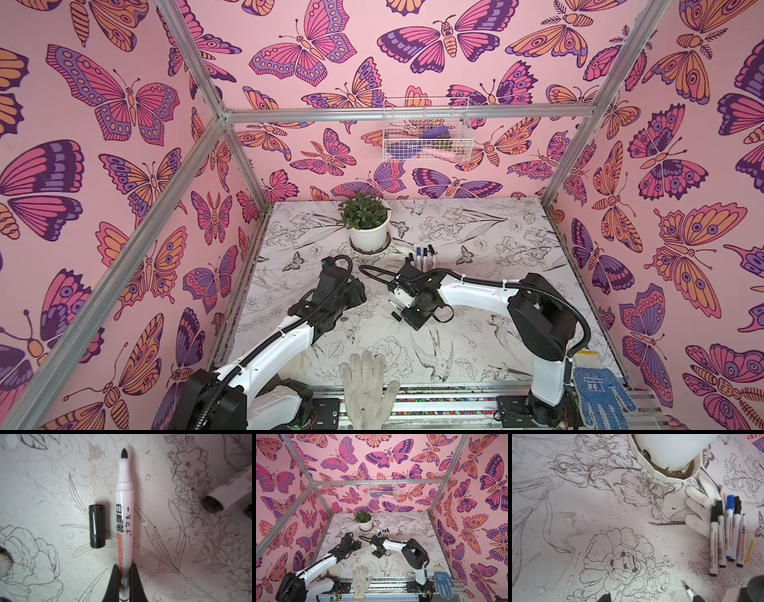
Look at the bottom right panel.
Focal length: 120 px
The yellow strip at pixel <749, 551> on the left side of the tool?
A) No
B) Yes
A

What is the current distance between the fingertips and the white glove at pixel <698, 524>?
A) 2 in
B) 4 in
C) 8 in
C

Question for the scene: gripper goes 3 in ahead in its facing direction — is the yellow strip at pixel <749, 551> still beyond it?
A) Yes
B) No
A

